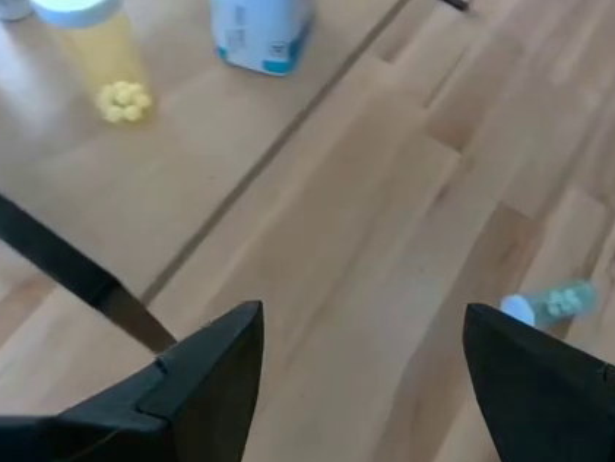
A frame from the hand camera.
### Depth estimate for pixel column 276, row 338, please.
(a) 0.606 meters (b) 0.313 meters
(b)

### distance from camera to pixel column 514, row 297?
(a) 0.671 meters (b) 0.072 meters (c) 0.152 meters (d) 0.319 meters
(d)

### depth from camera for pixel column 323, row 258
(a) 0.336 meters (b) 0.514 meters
(a)

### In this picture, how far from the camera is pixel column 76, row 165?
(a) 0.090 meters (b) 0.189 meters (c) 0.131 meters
(b)

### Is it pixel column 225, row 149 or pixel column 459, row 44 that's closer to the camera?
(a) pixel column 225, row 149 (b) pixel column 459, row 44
(a)

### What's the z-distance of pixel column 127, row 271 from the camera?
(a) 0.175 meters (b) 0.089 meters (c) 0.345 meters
(a)

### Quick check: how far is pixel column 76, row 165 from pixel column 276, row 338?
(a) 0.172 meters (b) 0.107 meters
(a)

